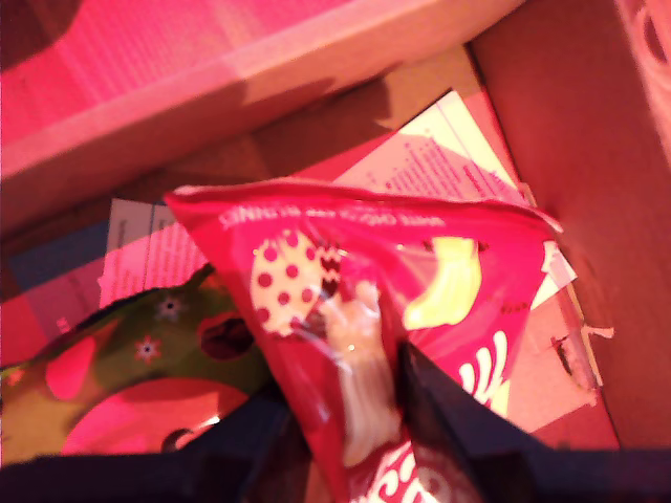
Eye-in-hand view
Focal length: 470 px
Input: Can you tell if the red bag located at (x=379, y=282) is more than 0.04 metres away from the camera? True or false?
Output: True
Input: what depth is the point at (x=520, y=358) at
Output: 17.1 centimetres or so.
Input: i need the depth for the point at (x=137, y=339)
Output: Its depth is about 12.3 centimetres.
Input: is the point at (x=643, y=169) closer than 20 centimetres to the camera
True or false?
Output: True
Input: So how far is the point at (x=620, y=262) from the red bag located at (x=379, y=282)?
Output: Best guess: 7.7 centimetres.
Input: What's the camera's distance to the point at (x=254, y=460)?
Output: Maybe 7.6 centimetres.
